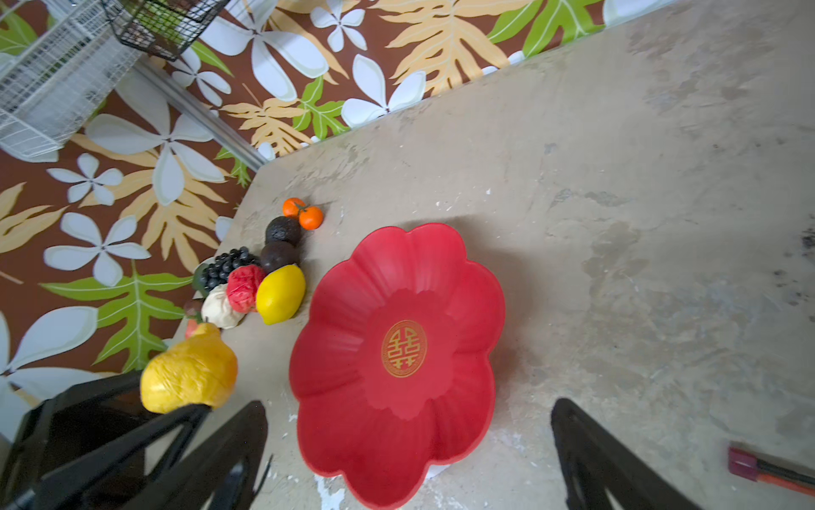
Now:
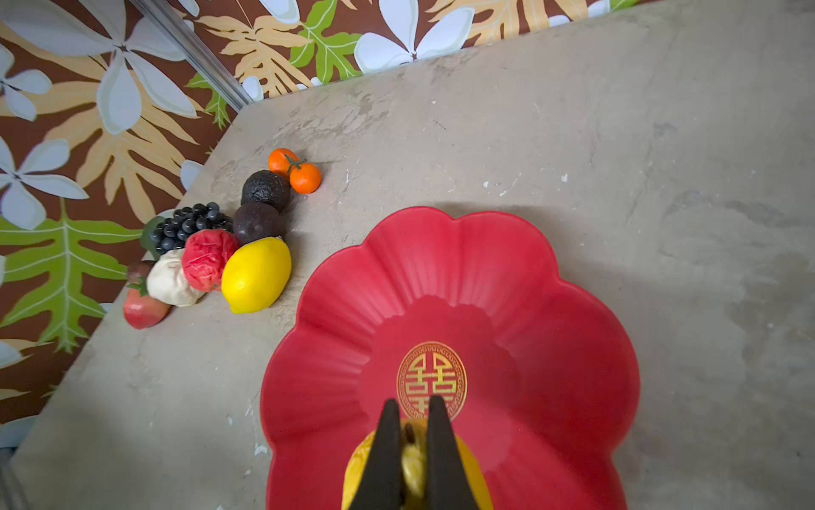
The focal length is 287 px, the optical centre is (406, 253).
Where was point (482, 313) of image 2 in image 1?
[436, 294]
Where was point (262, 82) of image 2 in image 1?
[273, 145]
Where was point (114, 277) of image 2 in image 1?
[172, 317]
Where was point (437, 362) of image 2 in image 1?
[407, 333]
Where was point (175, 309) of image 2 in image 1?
[222, 331]
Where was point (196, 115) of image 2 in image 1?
[224, 180]
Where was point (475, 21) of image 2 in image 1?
[428, 79]
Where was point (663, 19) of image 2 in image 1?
[553, 65]
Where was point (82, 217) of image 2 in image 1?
[147, 272]
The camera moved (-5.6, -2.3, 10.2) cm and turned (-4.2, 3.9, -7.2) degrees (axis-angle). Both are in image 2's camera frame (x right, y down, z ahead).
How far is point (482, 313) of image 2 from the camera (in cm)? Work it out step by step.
Same point in image 1: (436, 294)
Lens distortion: small
Corrected for the turn = (436, 294) rotated by (4.2, -3.9, 7.2) degrees = (412, 275)
Disparity in x = 412 - 482 = -70 px
Pixels from centre = 412 - 406 = 6 px
Depth = (focal length · move right - pixels from centre · move ahead) / disparity = (287 · (-5.6) - 6 · 10.2) / (-70) = (-1607.2 - 61.2) / (-70) = -1668.4 / (-70) = 23.8 cm
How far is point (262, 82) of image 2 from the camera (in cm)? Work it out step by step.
Same point in image 1: (273, 145)
Lens distortion: small, but non-square pixels can throw off triangulation
Estimated depth ≈ 65.8 cm
